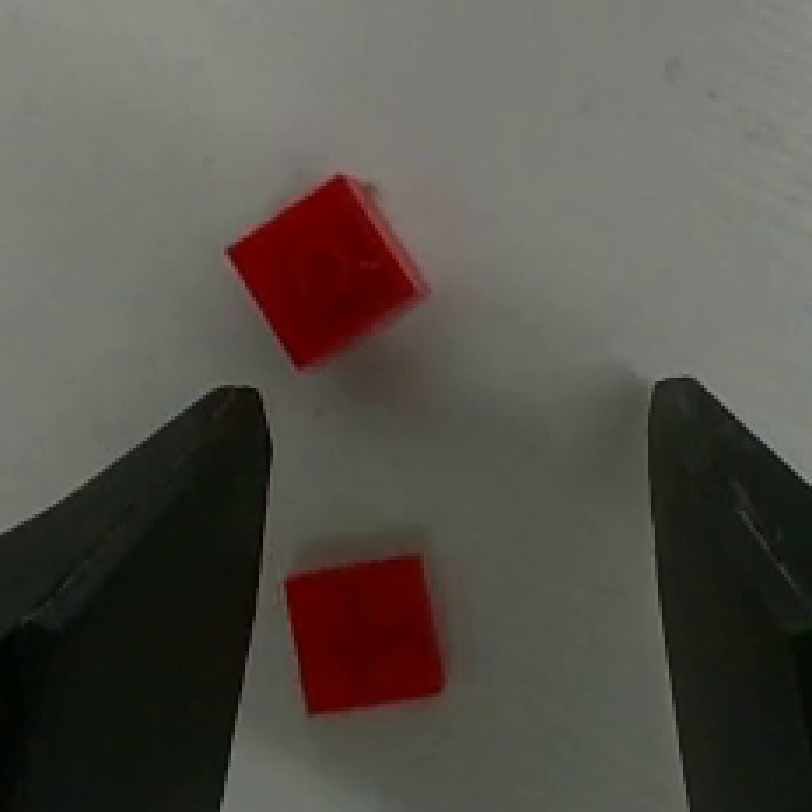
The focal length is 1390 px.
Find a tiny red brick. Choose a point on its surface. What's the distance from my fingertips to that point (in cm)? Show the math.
Where the fingertips would meet: at (455, 413), depth ≈ 14.9 cm
Tiny red brick: at (330, 274), depth ≈ 15.8 cm
Forward = object depth - fingertip depth = 15.8 - 14.9 = 0.9 cm
Right of the fingertips ≈ -1.5 cm
Down from the fingertips ≈ -1.5 cm
Straight-line distance = sqrt(forward^2 + right^2 + down^2) = sqrt(0.9^2 + (-1.5)^2 + (-1.5)^2) = 2.3 cm
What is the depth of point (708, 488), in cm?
10.9
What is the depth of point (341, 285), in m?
0.158
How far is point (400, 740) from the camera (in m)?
0.160
